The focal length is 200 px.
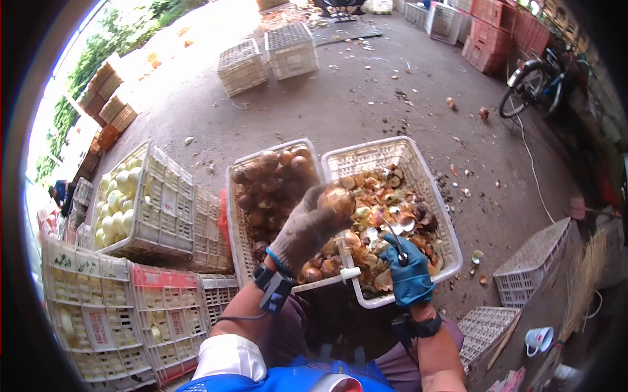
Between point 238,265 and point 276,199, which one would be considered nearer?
point 238,265

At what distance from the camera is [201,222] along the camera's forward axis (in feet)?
2.269

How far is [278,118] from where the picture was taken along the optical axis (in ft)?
3.719

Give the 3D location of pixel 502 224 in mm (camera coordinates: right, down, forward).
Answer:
(943, 121, 807)

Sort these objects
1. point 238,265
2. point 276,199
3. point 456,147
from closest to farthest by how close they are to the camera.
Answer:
1. point 238,265
2. point 276,199
3. point 456,147

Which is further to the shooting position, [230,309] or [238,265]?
[238,265]

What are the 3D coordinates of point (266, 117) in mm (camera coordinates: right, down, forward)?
(-414, -539, 1143)

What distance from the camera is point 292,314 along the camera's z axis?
406mm

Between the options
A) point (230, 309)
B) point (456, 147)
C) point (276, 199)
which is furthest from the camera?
point (456, 147)

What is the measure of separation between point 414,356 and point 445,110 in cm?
138.4

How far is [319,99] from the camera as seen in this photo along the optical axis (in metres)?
1.175

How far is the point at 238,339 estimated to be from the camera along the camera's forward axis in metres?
0.232

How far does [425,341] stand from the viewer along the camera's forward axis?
0.280 m

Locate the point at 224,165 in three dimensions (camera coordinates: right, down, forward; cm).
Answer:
(-60.6, -20.9, 101.6)

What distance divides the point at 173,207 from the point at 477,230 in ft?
4.300

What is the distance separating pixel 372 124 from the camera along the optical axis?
1056 millimetres

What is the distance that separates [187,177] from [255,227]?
1.138 ft

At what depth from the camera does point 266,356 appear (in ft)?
0.982

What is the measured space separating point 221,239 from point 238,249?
25.4 cm

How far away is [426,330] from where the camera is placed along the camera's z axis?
28.2 cm

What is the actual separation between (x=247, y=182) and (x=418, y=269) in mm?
644

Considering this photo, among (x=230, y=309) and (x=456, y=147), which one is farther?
(x=456, y=147)

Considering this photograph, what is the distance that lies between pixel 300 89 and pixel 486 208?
1.368m
